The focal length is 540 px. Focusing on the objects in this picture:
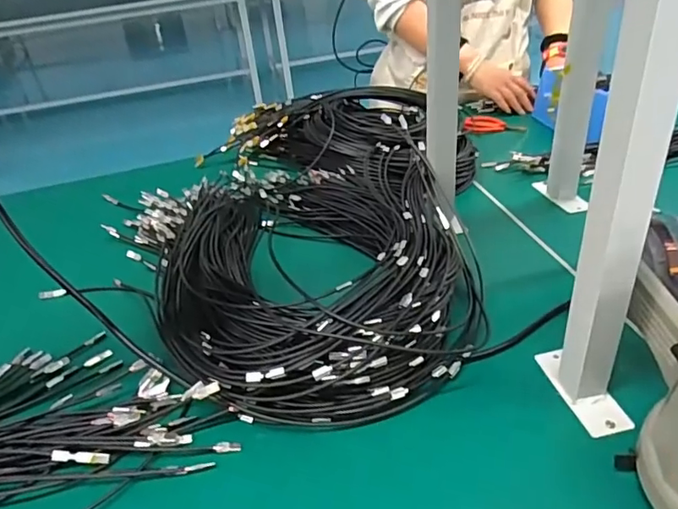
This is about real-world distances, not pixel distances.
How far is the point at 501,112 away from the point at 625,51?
31.69 inches

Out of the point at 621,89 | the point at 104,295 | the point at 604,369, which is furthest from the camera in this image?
the point at 104,295

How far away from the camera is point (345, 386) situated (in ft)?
1.639

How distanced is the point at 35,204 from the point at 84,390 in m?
0.501

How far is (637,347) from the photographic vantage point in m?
0.465

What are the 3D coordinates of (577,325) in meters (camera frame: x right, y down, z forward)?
(0.195, 0.058, 0.443)

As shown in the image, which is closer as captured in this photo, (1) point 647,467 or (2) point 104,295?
(1) point 647,467

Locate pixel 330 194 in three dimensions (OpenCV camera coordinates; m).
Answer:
(-0.011, -0.086, 0.768)

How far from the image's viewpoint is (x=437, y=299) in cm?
52.2

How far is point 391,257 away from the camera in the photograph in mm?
546

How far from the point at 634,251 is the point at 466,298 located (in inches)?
8.43

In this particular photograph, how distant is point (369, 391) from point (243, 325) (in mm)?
137

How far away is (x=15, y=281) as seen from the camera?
1021mm

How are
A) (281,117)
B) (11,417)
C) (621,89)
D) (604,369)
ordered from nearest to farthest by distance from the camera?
(621,89) → (604,369) → (11,417) → (281,117)

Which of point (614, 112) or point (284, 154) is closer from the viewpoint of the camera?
point (614, 112)

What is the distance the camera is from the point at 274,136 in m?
1.019

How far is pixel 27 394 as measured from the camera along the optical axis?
1.858ft

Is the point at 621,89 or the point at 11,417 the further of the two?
the point at 11,417

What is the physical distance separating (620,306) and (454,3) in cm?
37.8

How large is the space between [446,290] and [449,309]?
0.042m

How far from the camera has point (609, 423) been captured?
456mm

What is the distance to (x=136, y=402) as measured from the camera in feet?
1.724

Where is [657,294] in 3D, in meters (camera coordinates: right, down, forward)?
(0.256, 0.032, 0.436)
